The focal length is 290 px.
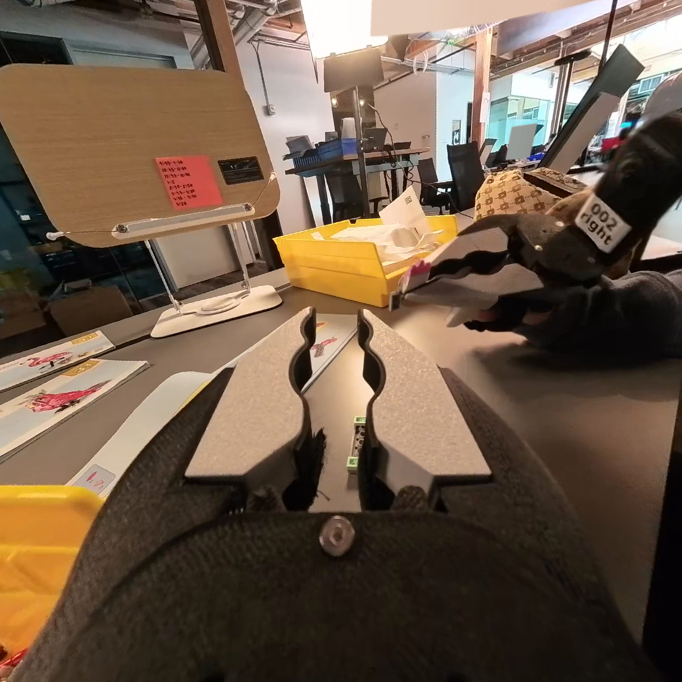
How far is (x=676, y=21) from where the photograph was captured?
4156mm

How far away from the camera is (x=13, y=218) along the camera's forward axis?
3612 millimetres

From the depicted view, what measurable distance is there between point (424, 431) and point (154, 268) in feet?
15.452

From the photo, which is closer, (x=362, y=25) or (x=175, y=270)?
(x=362, y=25)

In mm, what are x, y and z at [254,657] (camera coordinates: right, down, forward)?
(-12, 42, 38)

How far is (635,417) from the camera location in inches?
8.06

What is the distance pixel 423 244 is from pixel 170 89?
1.524 feet

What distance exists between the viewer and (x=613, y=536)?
0.145 m

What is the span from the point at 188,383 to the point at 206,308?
0.296 metres

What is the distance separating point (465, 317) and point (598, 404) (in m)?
0.118

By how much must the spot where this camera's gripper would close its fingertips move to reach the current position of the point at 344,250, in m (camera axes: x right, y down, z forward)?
(0.005, -0.123, 0.288)

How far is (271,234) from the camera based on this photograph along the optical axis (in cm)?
298.3

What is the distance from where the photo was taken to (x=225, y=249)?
4147mm

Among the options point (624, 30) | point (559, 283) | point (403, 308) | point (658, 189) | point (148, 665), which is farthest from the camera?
point (624, 30)

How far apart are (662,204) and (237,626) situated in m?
0.279

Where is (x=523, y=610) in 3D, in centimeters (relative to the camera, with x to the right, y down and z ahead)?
(2.7, 4.0, 4.2)

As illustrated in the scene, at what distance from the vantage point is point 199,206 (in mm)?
477

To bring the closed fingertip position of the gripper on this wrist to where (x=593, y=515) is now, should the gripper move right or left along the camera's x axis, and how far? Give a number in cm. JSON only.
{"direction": "right", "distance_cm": 13.6}

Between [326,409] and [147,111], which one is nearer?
[326,409]

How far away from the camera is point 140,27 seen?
2905mm

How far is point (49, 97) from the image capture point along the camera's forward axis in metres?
0.387

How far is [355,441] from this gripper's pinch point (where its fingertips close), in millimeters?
113

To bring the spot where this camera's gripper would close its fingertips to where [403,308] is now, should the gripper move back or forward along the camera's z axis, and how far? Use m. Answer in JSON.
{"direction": "forward", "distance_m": 0.280}

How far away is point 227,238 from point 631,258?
14.648ft

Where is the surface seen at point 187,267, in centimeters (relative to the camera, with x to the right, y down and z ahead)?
(-205.8, -98.5, 384.2)

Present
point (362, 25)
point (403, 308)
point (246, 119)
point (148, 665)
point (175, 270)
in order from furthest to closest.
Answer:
point (175, 270), point (362, 25), point (246, 119), point (403, 308), point (148, 665)

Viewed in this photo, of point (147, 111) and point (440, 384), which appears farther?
point (147, 111)
